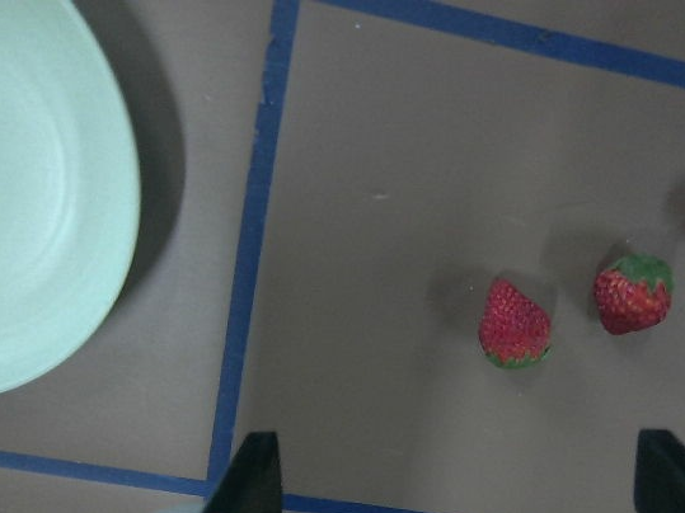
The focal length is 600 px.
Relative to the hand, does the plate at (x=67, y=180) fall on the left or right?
left

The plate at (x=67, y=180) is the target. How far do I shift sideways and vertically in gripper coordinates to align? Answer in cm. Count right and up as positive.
(-14.9, 7.0)

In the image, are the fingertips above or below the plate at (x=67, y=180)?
below

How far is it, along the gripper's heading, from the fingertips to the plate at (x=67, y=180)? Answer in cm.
8.7

